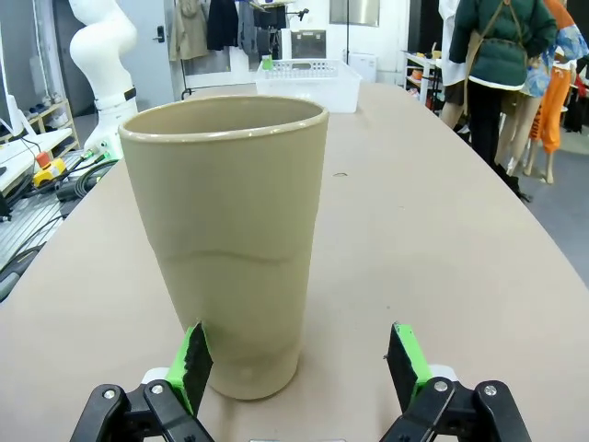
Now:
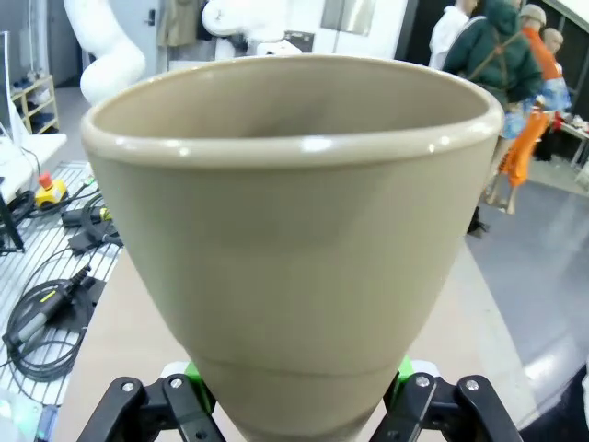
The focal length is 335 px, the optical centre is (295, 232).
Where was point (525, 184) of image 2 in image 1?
[561, 153]
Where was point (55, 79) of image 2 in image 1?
[73, 105]
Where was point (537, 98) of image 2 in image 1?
[557, 49]
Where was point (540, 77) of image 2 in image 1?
[555, 25]
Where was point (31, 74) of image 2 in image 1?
[46, 99]
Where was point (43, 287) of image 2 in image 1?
[28, 252]
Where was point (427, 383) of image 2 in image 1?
on the gripper
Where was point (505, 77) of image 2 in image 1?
[519, 29]
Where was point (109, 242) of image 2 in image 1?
hidden
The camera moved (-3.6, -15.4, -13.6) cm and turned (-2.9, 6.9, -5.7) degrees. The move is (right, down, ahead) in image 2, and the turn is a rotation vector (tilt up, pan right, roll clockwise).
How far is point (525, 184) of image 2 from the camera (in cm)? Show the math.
Same point in image 1: (561, 153)
Lens distortion: too large to triangulate
Estimated depth ≈ 307.6 cm
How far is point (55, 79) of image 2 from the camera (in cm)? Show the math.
Same point in image 1: (73, 105)
Lens distortion: too large to triangulate
Estimated depth ≈ 340.1 cm
